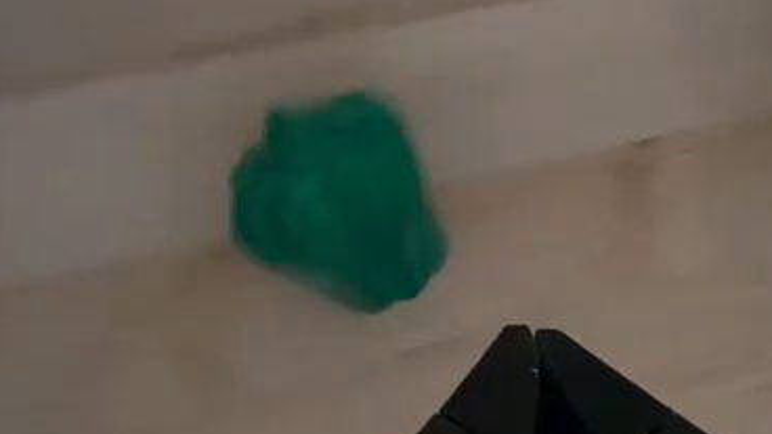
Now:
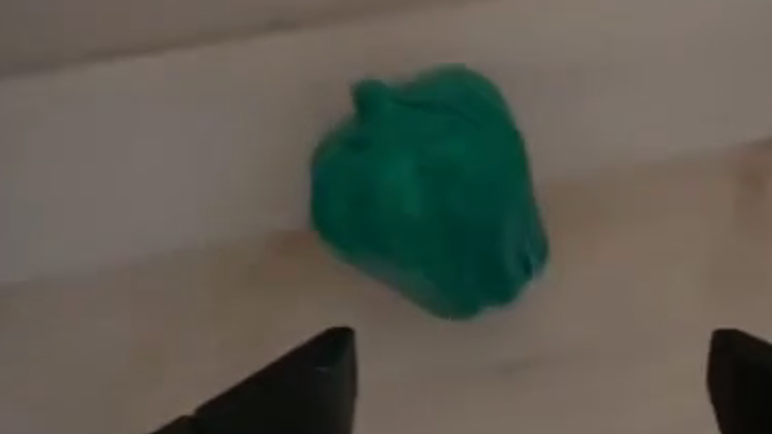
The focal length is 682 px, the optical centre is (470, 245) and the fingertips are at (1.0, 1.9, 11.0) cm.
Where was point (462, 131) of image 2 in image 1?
[362, 151]
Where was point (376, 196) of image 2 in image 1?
[288, 211]
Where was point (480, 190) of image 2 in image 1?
[380, 201]
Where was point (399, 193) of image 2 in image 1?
[308, 208]
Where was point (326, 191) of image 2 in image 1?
[246, 209]
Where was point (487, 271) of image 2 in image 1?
[392, 270]
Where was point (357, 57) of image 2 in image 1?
[273, 81]
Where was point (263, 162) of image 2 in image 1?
[191, 179]
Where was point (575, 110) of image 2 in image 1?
[473, 118]
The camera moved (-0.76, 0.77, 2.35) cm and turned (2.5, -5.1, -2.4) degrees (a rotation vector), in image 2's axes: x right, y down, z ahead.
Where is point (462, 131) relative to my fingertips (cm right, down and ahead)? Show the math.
Same point in image 1: (362, 151)
Lens distortion: small
With the camera's turn undone = (362, 151) rotated by (-2.5, 5.1, 2.4) degrees = (427, 179)
Shift in y = 179 − 131 = 48 px
Pixels from centre = 179 − 245 = -66 px
Depth = (focal length × move down − pixels from centre × move ahead) / shift = (682 × 0.77 − (-66) × 2.35) / 48 = (525.14 − (-155.1)) / 48 = 680.24 / 48 = 14.2 cm
Right of the camera = (x − centre x) × depth / focal length = (462 − 470) × 14.2 / 682 = -0.2 cm
Down from the camera = (y − centre y) × depth / focal length = (131 − 245) × 14.2 / 682 = -2.4 cm
Offset = (right, down, depth) − fingertips = (-0.2, -2.4, 14.2) − (1.0, 1.9, 11.0) = (-1.2, -4.3, 3.2) cm
Between the fingers? no
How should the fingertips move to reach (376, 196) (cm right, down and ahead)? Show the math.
Same point in image 1: (288, 211)
Lens distortion: small
With the camera's turn undone = (288, 211) rotated by (-2.5, 5.1, 2.4) degrees = (353, 235)
Shift in y = 235 − 196 = 39 px
Pixels from centre = 235 − 245 = -10 px
Depth = (focal length × move down − pixels from centre × move ahead) / shift = (682 × 0.77 − (-10) × 2.35) / 39 = (525.14 − (-23.5)) / 39 = 548.64 / 39 = 14.1 cm
Right of the camera = (x − centre x) × depth / focal length = (376 − 470) × 14.1 / 682 = -1.9 cm
Down from the camera = (y − centre y) × depth / focal length = (196 − 245) × 14.1 / 682 = -1.0 cm
Offset = (right, down, depth) − fingertips = (-1.9, -1.0, 14.1) − (1.0, 1.9, 11.0) = (-2.9, -2.9, 3.1) cm
Between the fingers? no
